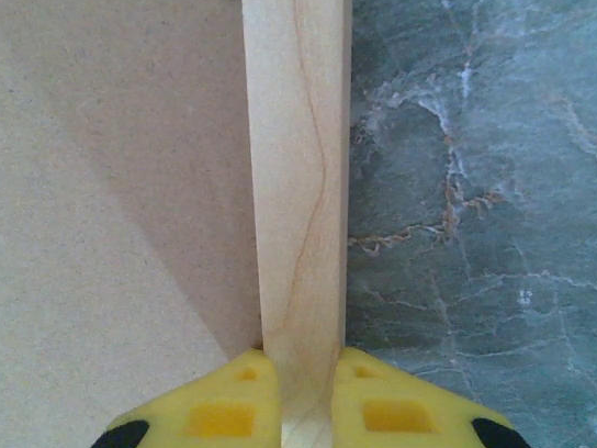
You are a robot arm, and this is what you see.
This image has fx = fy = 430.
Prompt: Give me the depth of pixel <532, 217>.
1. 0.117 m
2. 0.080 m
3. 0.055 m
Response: 2

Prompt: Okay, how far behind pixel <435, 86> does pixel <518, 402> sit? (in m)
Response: 0.023 m.

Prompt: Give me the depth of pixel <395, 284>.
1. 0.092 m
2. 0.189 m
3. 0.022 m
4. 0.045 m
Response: 1

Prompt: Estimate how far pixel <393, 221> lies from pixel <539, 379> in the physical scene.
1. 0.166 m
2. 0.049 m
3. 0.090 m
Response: 2

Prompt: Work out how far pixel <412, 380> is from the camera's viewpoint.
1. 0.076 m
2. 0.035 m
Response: 1

